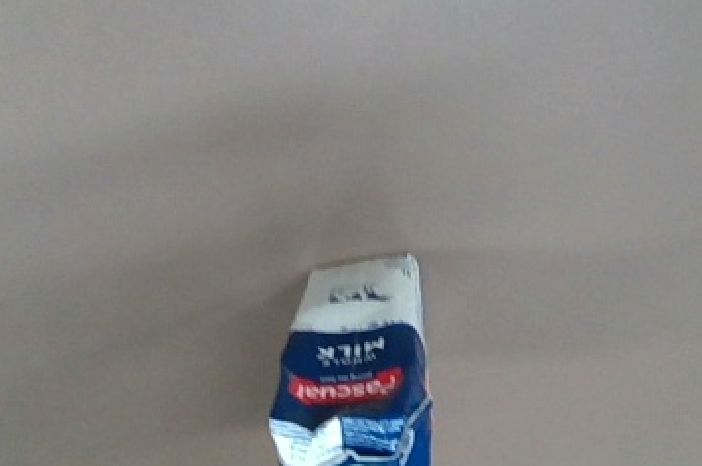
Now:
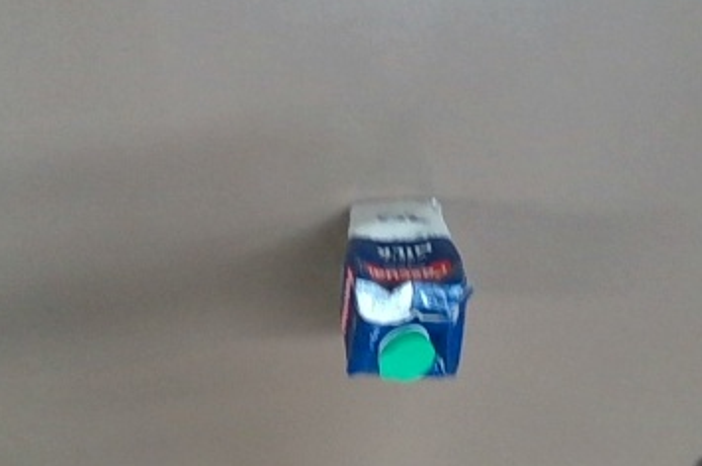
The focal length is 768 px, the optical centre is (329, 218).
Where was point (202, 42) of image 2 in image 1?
[110, 101]
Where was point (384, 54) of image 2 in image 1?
[326, 90]
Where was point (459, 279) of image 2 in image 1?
[409, 397]
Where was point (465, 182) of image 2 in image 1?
[445, 230]
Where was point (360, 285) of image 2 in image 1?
[276, 427]
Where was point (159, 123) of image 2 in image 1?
[75, 200]
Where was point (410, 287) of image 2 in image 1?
[338, 423]
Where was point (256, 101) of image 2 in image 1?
[182, 163]
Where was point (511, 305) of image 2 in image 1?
[519, 367]
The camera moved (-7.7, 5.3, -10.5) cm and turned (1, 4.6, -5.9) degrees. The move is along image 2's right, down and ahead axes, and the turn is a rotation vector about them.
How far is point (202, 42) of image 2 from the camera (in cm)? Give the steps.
Same point in image 1: (110, 101)
Lens distortion: small
With the camera's turn undone = (110, 101) rotated by (-1, -4.6, 5.9) degrees = (55, 86)
Parallax in x = 55 - 202 = -147 px
Pixels from centre = 55 - 329 = -274 px
Depth = (focal length * move right - pixels from centre * move ahead) / parallax = (768 * (-7.7) - (-274) * (-10.5)) / (-147) = (-5913.6 - 2877) / (-147) = -8790.6 / (-147) = 59.8 cm
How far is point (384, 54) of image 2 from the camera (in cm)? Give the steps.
Same point in image 1: (326, 90)
Lens distortion: small
With the camera's turn undone = (326, 90) rotated by (-1, -4.6, 5.9) degrees = (277, 101)
Parallax in x = 277 - 384 = -107 px
Pixels from centre = 277 - 329 = -52 px
Depth = (focal length * move right - pixels from centre * move ahead) / parallax = (768 * (-7.7) - (-52) * (-10.5)) / (-107) = (-5913.6 - 546) / (-107) = -6459.6 / (-107) = 60.4 cm
